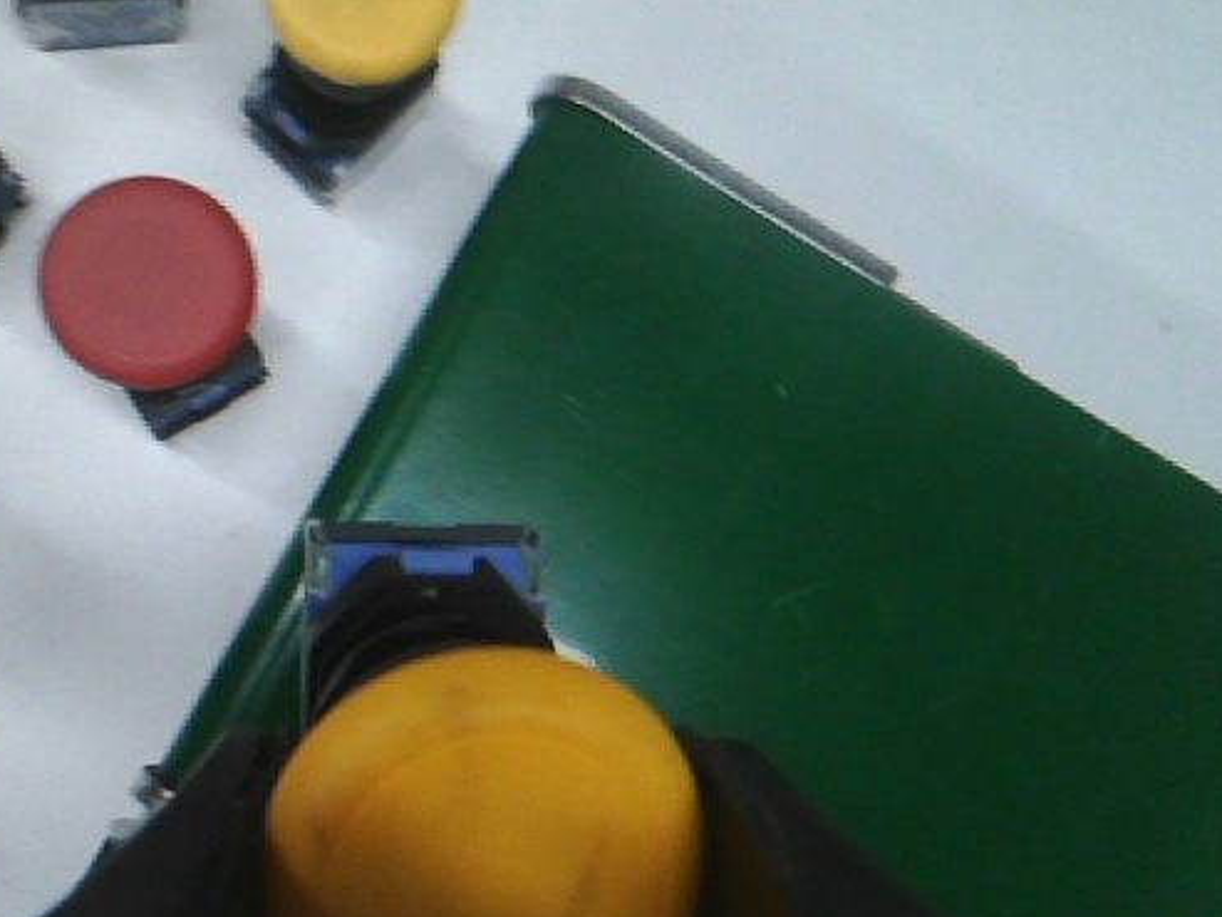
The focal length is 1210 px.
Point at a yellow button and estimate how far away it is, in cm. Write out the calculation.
Position in the image: (482, 866)
Endpoints: (271, 866), (700, 866)
Apparent size = 700 - 271 = 429 px
Actual size ≈ 3.7 cm
Depth = focal length × actual size / apparent size = 1210 × 3.7 / 429 = 10.4 cm
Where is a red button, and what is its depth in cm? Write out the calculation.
Position in the image: (152, 281)
Endpoints: (38, 283), (256, 283)
Apparent size = 256 - 38 = 218 px
Actual size ≈ 3.8 cm
Depth = focal length × actual size / apparent size = 1210 × 3.8 / 218 = 21.1 cm
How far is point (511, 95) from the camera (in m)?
0.31
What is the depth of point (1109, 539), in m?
0.26
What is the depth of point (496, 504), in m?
0.23
